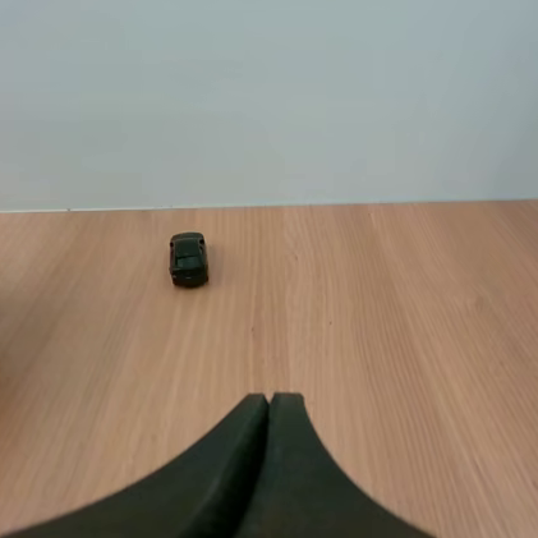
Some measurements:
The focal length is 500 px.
**If the photo were mistakenly rotated 180 degrees and then flipped top-to-bottom, which side of centre would the car be on, right or left?**
right

**If the robot turns its camera a little to the right, does the car move toward the middle of the view?**
no

